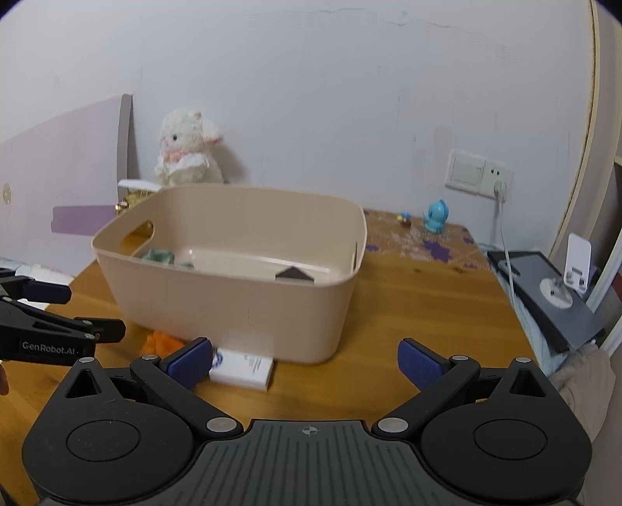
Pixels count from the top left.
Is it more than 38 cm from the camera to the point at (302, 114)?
Yes
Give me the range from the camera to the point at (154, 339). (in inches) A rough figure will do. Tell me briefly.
From the lens, the point at (154, 339) is about 11 in away.
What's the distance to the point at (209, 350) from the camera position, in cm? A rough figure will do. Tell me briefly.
Along the camera's viewing axis, the point at (209, 350) is 12 cm out.
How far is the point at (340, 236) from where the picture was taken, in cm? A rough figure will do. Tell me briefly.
The camera is separated from the point at (340, 236) by 40 cm.
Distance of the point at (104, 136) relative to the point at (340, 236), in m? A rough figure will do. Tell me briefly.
The distance of the point at (340, 236) from the point at (104, 136) is about 0.66 m.
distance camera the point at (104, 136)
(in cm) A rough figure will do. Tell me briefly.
Along the camera's viewing axis, the point at (104, 136) is 54 cm out.
